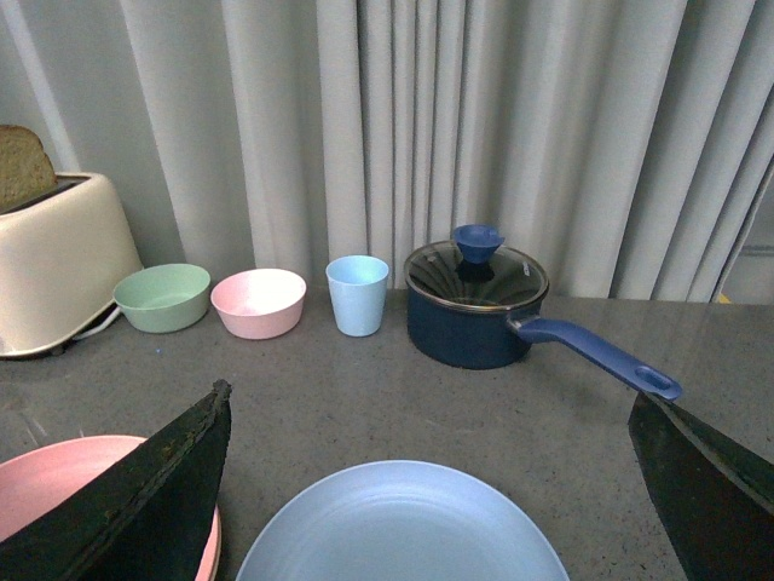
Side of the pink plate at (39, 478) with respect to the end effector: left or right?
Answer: left
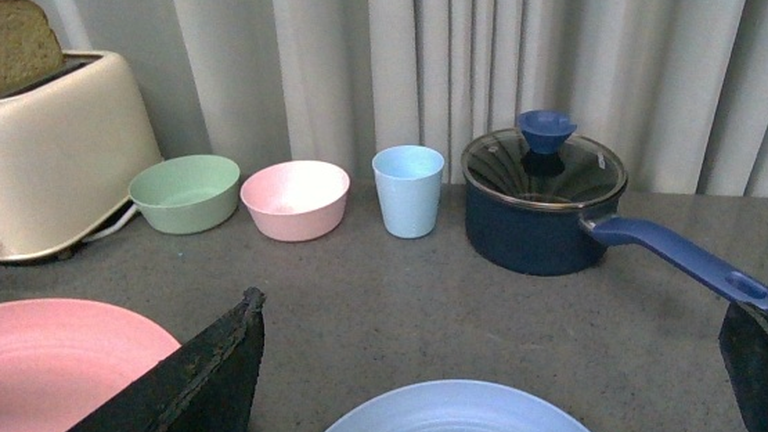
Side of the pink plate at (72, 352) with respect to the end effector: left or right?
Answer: left
